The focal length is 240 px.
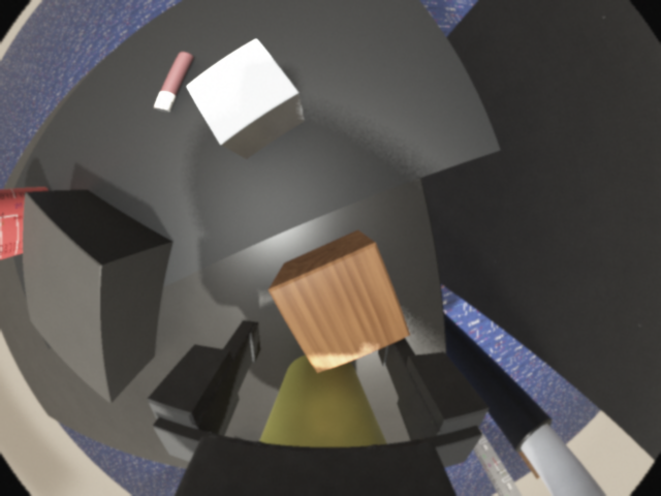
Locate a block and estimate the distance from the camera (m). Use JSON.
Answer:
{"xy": [247, 100], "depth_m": 0.102}

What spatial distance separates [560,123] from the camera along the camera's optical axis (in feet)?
0.54

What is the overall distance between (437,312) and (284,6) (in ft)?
0.95

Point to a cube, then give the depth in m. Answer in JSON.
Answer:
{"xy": [339, 301], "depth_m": 0.115}

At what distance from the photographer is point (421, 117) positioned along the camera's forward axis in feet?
0.50

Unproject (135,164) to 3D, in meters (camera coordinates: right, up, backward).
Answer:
(-0.162, 0.069, -0.147)

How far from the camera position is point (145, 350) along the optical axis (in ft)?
0.51

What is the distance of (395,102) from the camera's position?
149mm

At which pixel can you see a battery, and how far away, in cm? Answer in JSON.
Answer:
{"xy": [174, 82], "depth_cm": 12.6}

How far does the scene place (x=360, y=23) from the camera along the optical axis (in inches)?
5.26

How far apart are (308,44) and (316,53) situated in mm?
11

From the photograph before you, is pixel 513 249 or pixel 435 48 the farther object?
pixel 513 249

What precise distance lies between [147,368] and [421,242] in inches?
11.65

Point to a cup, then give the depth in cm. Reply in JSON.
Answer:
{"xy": [321, 409], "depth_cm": 11.2}

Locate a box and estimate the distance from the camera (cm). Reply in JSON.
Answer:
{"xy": [93, 284], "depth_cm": 8.6}

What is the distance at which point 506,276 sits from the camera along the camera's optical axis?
37.0cm

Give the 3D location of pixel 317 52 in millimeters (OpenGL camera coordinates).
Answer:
(-10, 146, -139)

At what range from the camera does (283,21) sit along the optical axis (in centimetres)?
13.1

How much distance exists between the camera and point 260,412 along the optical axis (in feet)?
0.64

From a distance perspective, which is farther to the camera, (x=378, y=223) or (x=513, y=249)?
(x=513, y=249)

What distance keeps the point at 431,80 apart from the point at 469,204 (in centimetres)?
37.2

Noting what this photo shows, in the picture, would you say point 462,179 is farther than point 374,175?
Yes
